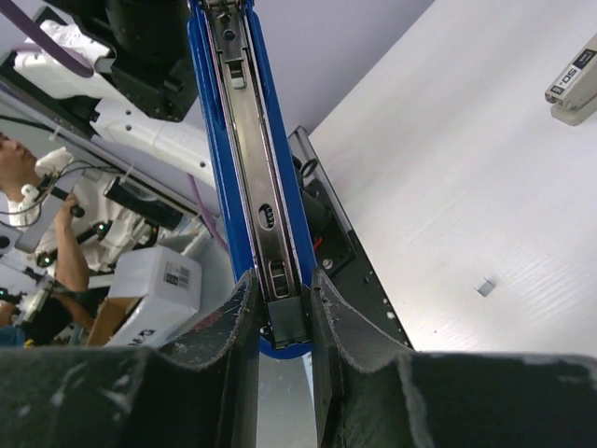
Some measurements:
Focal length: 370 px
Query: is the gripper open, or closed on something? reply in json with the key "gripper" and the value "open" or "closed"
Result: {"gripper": "closed"}
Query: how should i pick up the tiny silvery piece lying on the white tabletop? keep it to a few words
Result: pinch it carefully with the fingertips
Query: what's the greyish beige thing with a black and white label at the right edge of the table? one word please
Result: stapler
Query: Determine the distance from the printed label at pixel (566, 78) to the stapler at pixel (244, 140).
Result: ~12.9 inches
